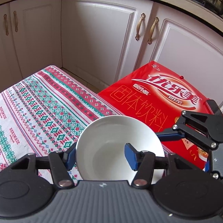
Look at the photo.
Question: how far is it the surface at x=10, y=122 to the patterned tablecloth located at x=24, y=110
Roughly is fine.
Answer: 39 millimetres

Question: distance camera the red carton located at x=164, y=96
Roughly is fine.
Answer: 336 millimetres

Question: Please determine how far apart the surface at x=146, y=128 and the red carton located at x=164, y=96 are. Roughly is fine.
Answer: 202 millimetres

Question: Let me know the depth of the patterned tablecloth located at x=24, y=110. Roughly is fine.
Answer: 213 millimetres

